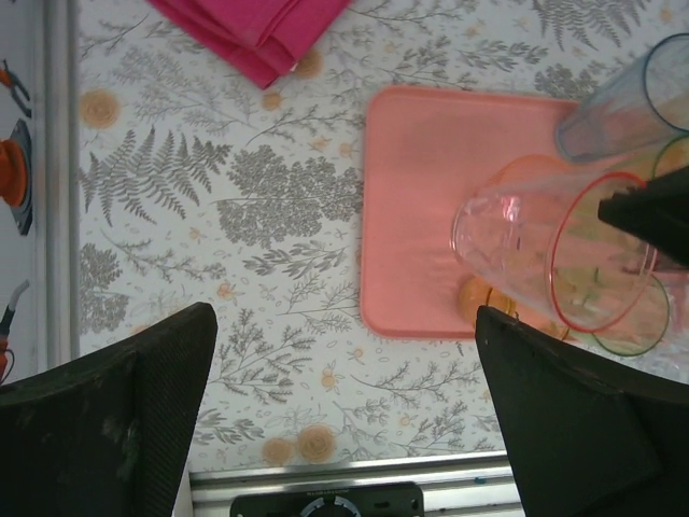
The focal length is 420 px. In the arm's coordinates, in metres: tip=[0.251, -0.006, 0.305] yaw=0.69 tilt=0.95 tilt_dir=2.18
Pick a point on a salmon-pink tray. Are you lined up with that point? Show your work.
Salmon-pink tray: pixel (436, 142)
Where the gripper would land if lowered vertically: (314, 297)
Gap right in the picture ≈ 0.130 m
Gap up in the picture ≈ 0.169 m
Picture right, in the arm's axes = (cos(yaw), sin(yaw)) = (cos(0.69), sin(0.69)) = (0.771, 0.637)
Picture up, in the arm's axes = (-sin(yaw), cos(yaw)) = (-0.637, 0.771)
Move = gap right × picture right + gap up × picture up = 0.130 × (0.771, 0.637) + 0.169 × (-0.637, 0.771) = (-0.007, 0.213) m
New position = tip + move = (0.251, -0.006) + (-0.007, 0.213) = (0.244, 0.207) m
Distance to move = √((-0.007)² + 0.213²) = 0.213 m
Lined up (within 0.02 m)? 0.213 ≥ 0.02, so no
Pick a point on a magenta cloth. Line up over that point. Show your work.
Magenta cloth: pixel (262, 37)
Where the gripper would land if lowered vertically: (314, 297)
Gap right in the picture ≈ -0.055 m
Gap up in the picture ≈ 0.253 m
Picture right, in the arm's axes = (cos(yaw), sin(yaw)) = (cos(0.69), sin(0.69)) = (0.771, 0.637)
Picture up, in the arm's axes = (-sin(yaw), cos(yaw)) = (-0.637, 0.771)
Move = gap right × picture right + gap up × picture up = -0.055 × (0.771, 0.637) + 0.253 × (-0.637, 0.771) = (-0.204, 0.160) m
New position = tip + move = (0.251, -0.006) + (-0.204, 0.160) = (0.047, 0.154) m
Distance to move = √((-0.204)² + 0.160²) = 0.259 m
Lined up before moving (within 0.02 m)? 0.259 ≥ 0.02, so no
